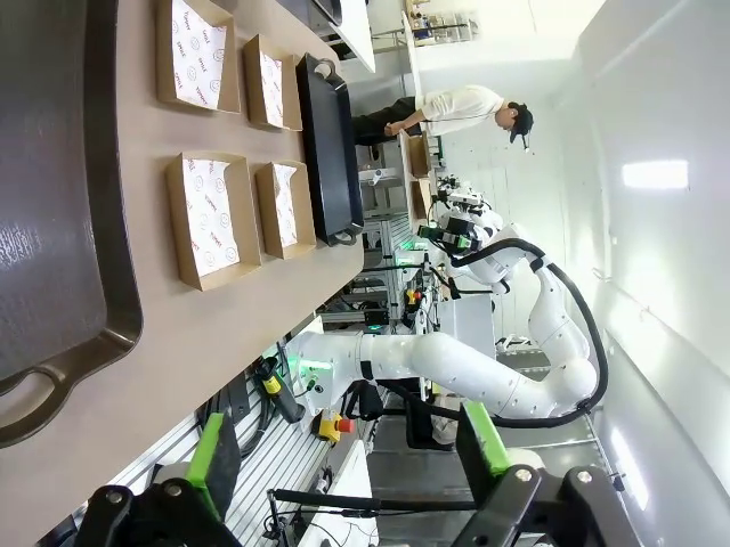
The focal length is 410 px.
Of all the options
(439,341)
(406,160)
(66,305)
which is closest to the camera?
(66,305)

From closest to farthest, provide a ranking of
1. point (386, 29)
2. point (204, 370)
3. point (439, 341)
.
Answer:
1. point (204, 370)
2. point (439, 341)
3. point (386, 29)

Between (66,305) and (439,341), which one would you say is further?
(439,341)

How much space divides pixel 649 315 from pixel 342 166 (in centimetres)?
298.6

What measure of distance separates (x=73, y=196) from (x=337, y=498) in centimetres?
61.2

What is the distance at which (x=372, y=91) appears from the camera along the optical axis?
12.212ft

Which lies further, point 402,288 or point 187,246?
point 402,288

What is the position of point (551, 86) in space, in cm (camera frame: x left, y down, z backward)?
(-208.8, -213.8, -389.5)

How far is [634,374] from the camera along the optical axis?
9.791 ft

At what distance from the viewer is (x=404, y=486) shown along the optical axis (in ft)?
11.798

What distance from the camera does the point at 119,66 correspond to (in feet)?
1.007

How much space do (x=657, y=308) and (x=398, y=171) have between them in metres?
2.237

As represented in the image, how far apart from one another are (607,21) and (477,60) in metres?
1.450

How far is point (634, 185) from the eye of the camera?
9.169 ft

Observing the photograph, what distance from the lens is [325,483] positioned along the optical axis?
1094mm

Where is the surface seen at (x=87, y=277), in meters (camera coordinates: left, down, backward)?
(0.224, -0.001, -0.283)

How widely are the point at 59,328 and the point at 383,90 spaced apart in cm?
392.8

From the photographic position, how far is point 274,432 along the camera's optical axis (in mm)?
854

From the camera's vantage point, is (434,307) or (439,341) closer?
(439,341)

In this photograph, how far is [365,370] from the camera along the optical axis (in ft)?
3.214

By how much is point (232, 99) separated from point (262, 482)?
72.6 cm

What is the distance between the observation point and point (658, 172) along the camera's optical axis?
2.410 meters

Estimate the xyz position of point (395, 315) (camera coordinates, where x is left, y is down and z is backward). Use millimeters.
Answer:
(-202, 228, -2577)
